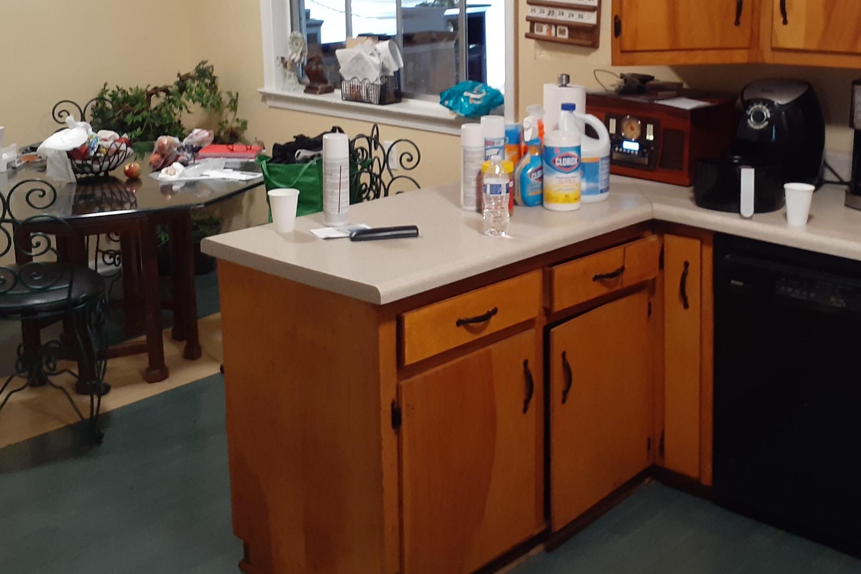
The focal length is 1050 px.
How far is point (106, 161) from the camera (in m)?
4.371
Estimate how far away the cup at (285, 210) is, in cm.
275.2
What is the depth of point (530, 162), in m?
2.995
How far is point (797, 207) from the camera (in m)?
2.764
